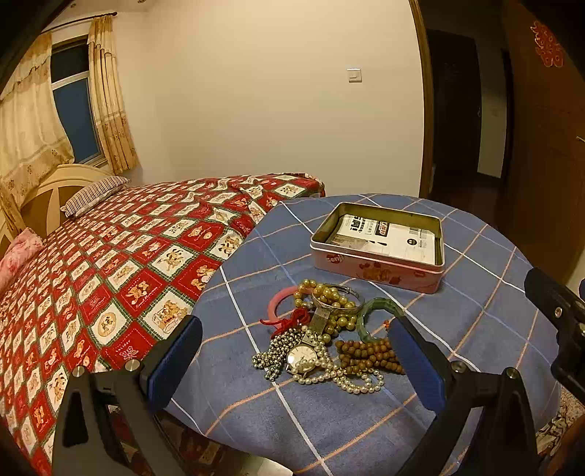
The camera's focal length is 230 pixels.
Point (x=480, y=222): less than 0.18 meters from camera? no
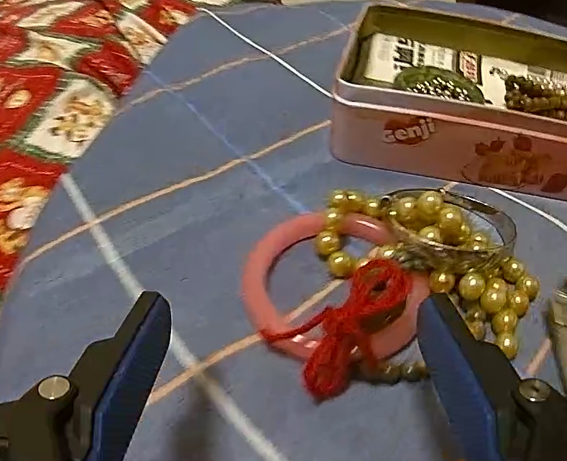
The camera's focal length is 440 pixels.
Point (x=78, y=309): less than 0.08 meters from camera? no
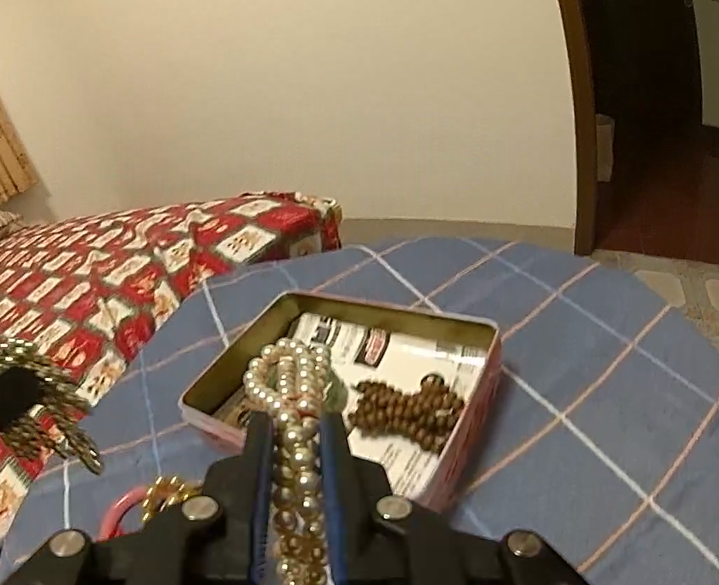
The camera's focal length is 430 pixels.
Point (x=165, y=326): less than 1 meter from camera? yes
